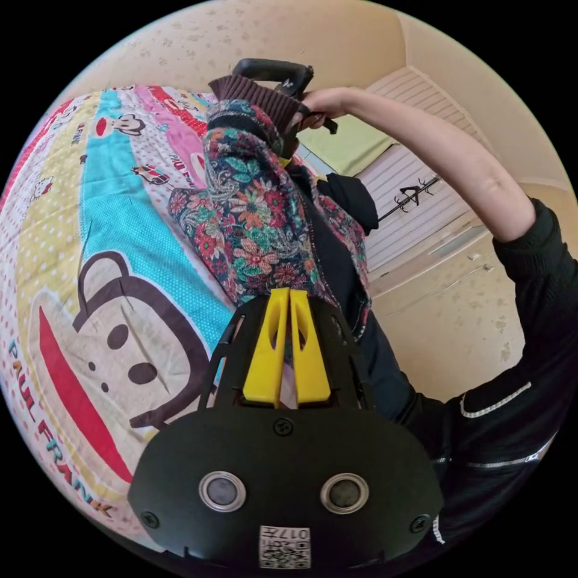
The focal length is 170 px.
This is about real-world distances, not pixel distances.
- how far away is pixel x=424, y=324 from pixel x=180, y=366
- 1.50 m.
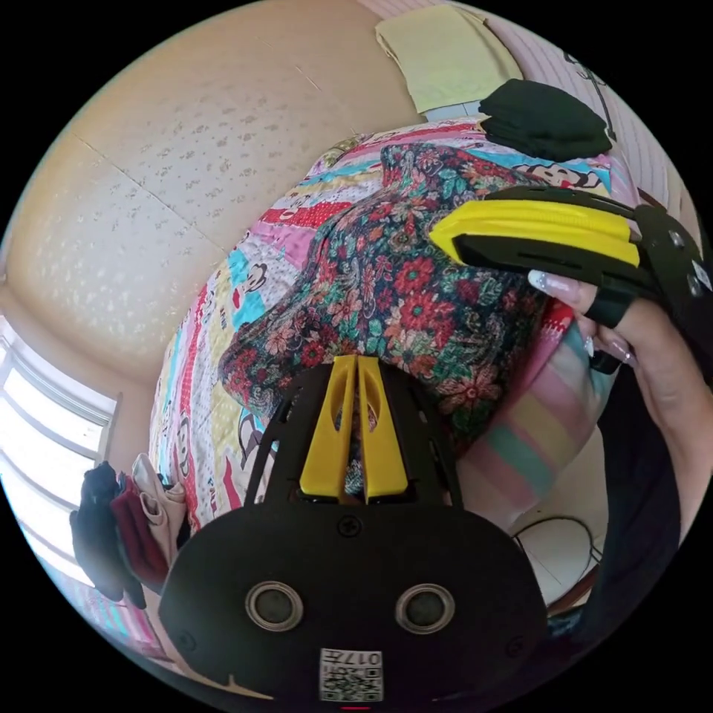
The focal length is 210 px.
- how far away is pixel x=542, y=434 from pixel x=203, y=238
- 1.84 m.
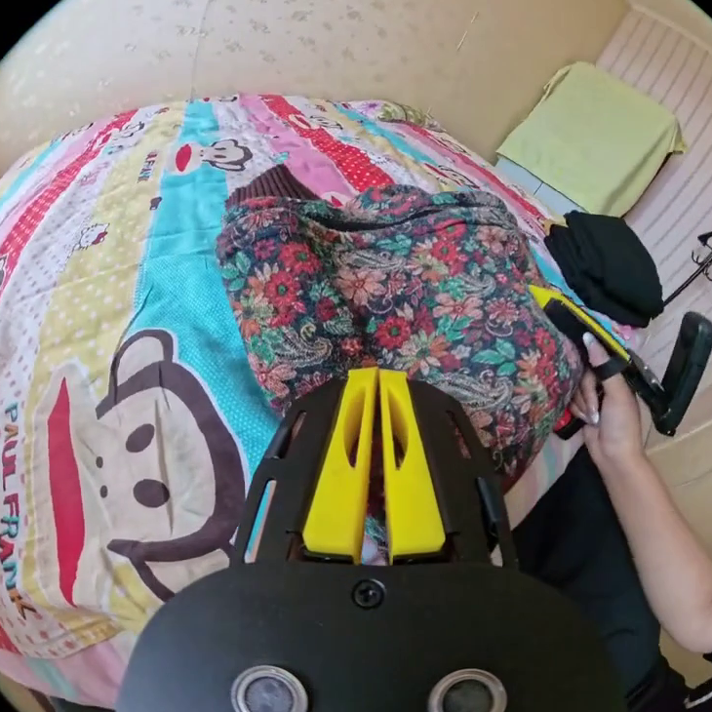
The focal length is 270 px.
- how far away is pixel x=540, y=227 from pixel x=220, y=359
- 1.00 m.
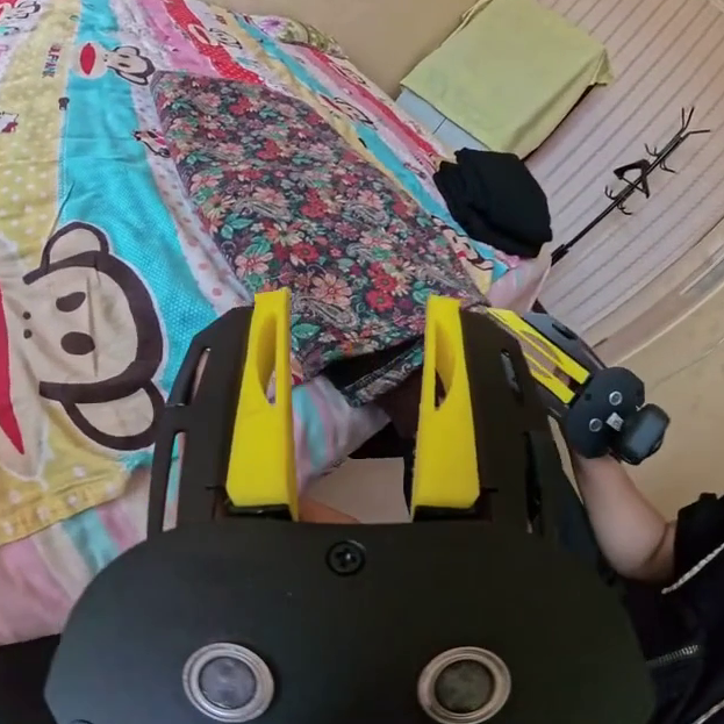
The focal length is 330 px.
- how far away is pixel x=492, y=252 from pixel x=320, y=209
- 0.57 m.
